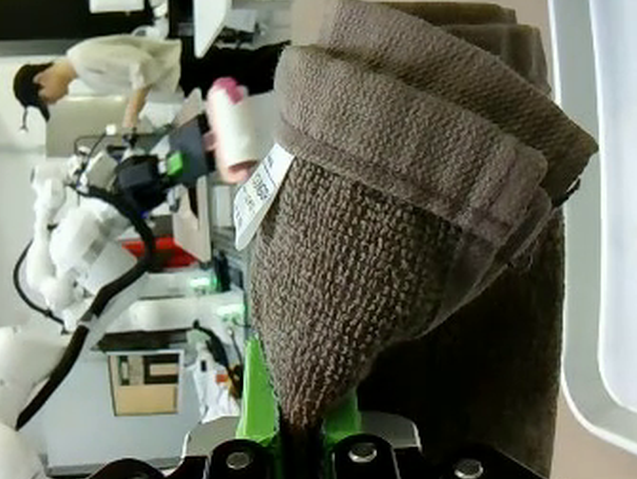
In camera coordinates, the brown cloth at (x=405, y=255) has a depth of 4.6 in.
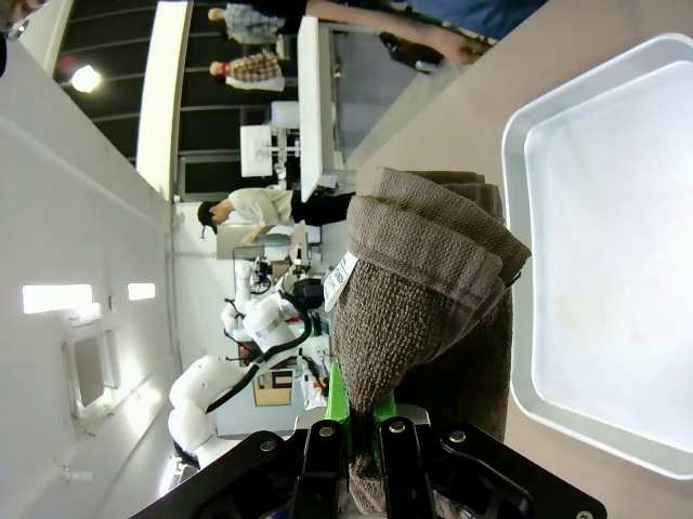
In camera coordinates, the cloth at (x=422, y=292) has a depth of 4.8 in.
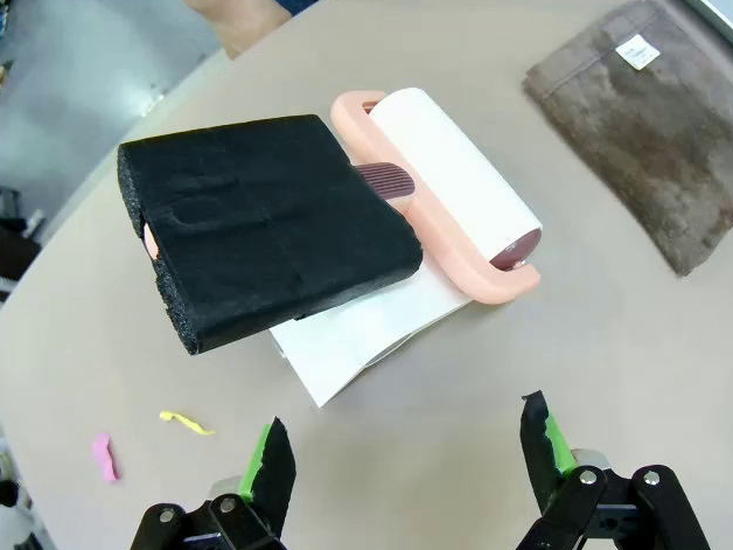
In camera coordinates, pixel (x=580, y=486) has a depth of 3.0 in.
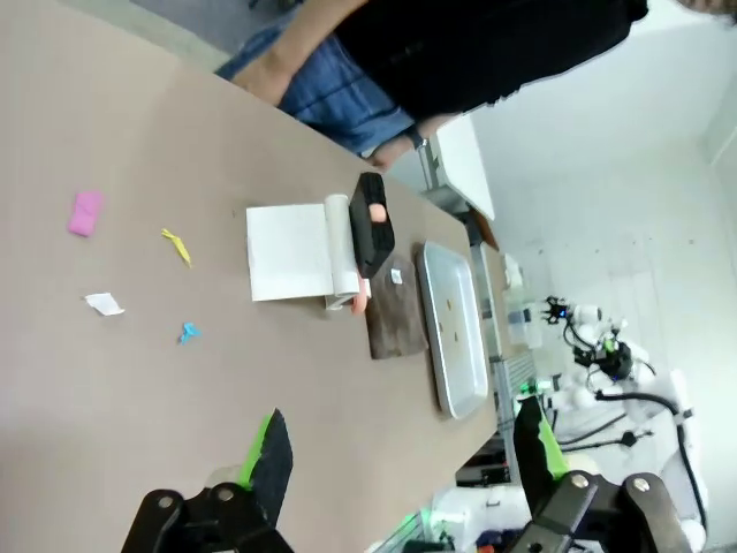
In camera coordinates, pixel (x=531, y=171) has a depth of 135.0 in.
